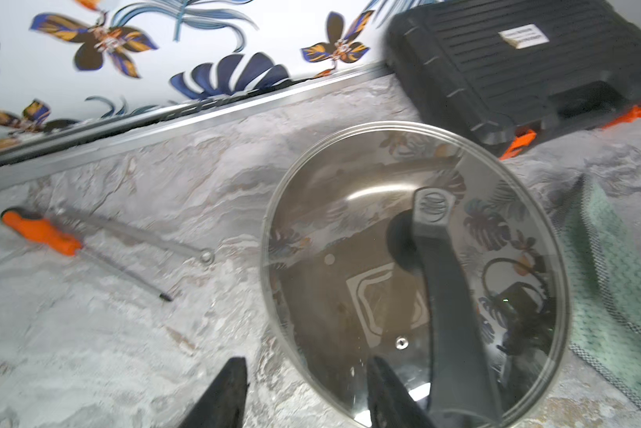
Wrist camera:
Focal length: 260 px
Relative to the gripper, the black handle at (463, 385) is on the right.
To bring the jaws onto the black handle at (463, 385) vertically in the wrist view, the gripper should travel 6 centimetres down.
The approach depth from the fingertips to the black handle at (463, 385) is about 3 centimetres.
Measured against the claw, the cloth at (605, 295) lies right.
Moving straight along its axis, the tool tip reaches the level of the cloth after 19 centimetres.
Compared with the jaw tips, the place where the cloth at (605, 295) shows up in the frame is higher.
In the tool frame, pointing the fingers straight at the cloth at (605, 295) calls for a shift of 37 centimetres right and 13 centimetres down.
